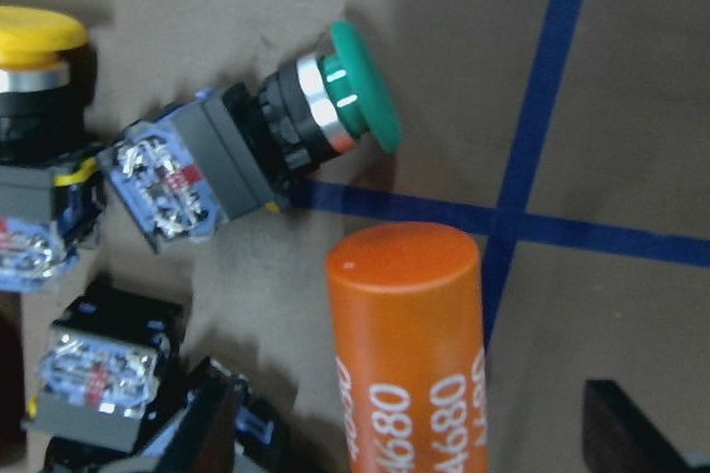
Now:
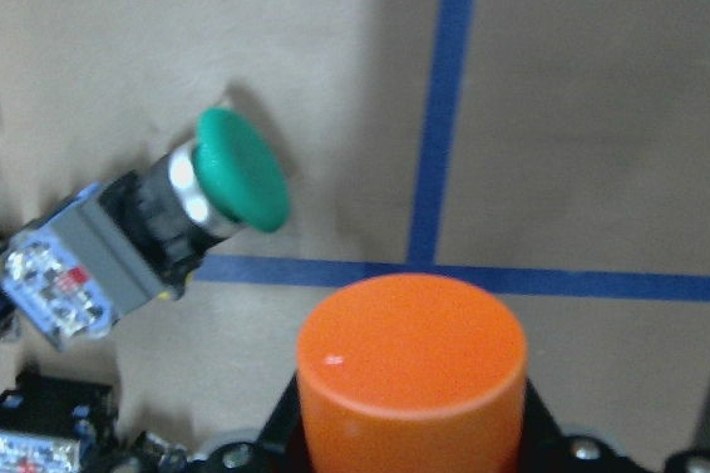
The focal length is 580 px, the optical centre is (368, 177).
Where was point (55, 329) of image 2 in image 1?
[156, 229]
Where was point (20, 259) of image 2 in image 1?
[133, 151]
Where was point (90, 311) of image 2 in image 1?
[195, 214]
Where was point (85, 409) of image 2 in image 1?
[160, 324]
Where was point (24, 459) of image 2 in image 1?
[98, 365]
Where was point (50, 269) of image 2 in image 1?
[162, 165]
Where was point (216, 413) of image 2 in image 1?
[283, 345]
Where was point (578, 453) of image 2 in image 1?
on the gripper
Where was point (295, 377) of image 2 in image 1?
on the gripper
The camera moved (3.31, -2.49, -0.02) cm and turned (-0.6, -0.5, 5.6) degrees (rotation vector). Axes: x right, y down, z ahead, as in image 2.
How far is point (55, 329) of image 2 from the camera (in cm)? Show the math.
Same point in image 1: (156, 229)
Lens distortion: small
Corrected for the turn = (156, 229) rotated by (0.6, 0.5, -5.6) degrees = (168, 243)
Shift in x = 168 - 55 = 113 px
Pixels from centre = 168 - 368 = -200 px
Depth = (focal length * move right - pixels from centre * move ahead) / shift = (580 * 3.31 - (-200) * (-0.02)) / 113 = (1919.8 - 4) / 113 = 1915.8 / 113 = 17.0 cm
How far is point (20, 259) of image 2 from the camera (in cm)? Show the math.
Same point in image 1: (133, 151)
Lens distortion: small
Corrected for the turn = (133, 151) rotated by (0.6, 0.5, -5.6) degrees = (137, 168)
Shift in x = 137 - 20 = 117 px
Pixels from centre = 137 - 368 = -231 px
Depth = (focal length * move right - pixels from centre * move ahead) / shift = (580 * 3.31 - (-231) * (-0.02)) / 117 = (1919.8 - 4.62) / 117 = 1915.18 / 117 = 16.4 cm
